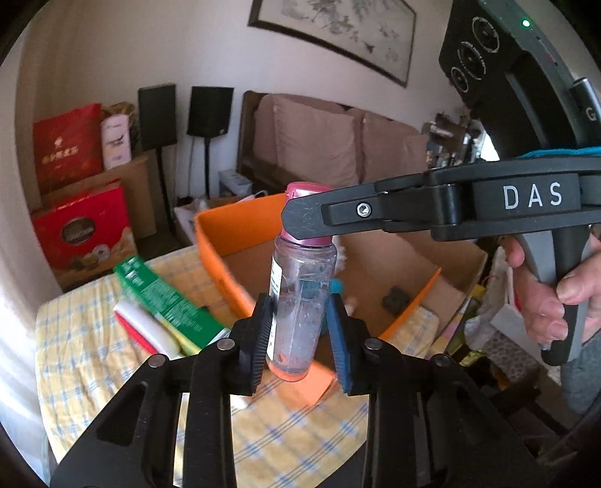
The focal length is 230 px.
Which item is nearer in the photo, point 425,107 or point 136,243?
point 136,243

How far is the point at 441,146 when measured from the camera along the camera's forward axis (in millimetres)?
2275

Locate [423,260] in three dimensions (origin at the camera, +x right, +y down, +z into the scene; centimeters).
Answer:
(18.9, 2.8, 31.3)

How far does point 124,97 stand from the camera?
59.1cm

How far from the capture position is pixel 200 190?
41.32 inches

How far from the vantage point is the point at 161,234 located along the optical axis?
0.693 metres

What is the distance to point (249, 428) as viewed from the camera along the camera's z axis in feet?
0.564

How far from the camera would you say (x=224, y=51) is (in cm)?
75.6

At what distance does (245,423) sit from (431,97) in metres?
3.061

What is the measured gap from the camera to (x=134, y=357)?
20.4cm

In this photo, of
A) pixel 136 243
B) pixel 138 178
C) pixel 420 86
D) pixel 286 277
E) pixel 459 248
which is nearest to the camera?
pixel 286 277

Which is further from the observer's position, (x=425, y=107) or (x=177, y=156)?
(x=425, y=107)

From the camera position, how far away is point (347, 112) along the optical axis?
1.253 meters

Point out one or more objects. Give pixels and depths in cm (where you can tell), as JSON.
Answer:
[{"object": "long green carton", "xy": [169, 300], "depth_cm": 22.8}, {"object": "yellow checked tablecloth", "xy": [94, 356]}, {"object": "clear plastic bottle", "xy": [304, 262]}, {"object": "red-and-white lint brush", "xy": [143, 330], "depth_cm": 19.0}, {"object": "orange cardboard box", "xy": [232, 229], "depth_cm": 37.4}]

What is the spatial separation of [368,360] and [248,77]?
123.3 cm

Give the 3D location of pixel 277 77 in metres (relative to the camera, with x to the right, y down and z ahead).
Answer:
(-0.111, -0.872, 1.005)

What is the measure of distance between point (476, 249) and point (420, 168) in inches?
63.70
